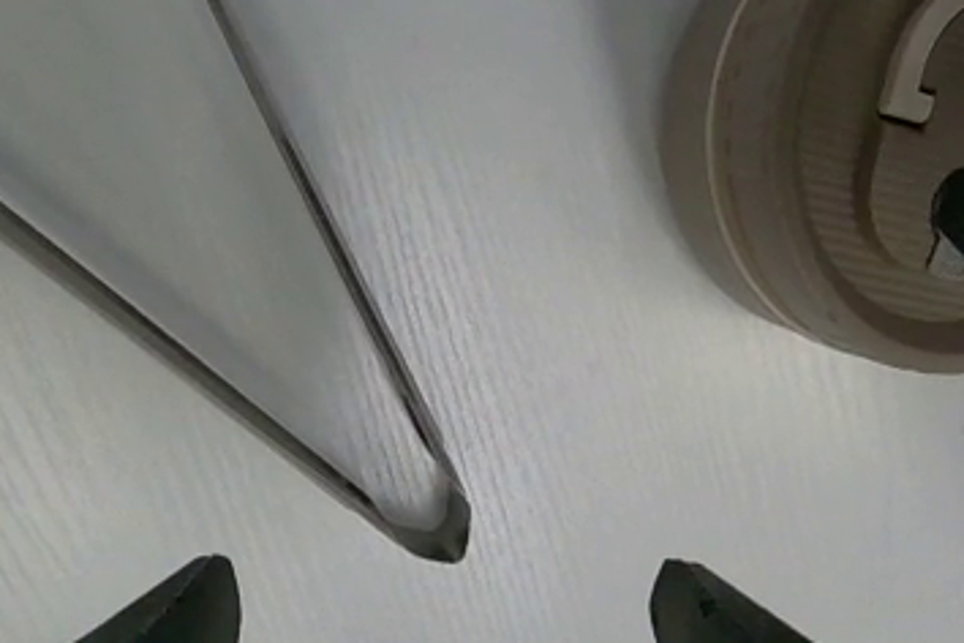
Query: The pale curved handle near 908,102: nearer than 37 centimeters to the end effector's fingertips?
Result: yes
